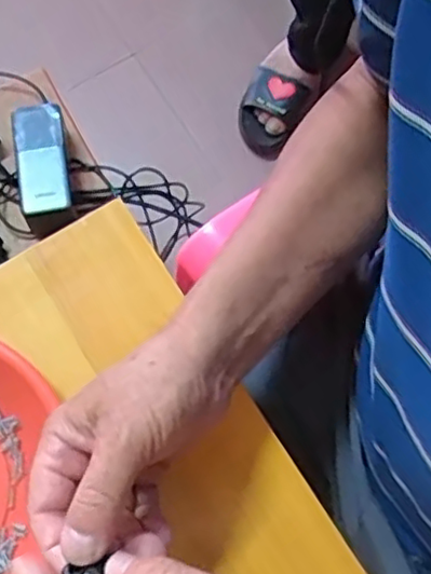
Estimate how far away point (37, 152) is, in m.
0.718
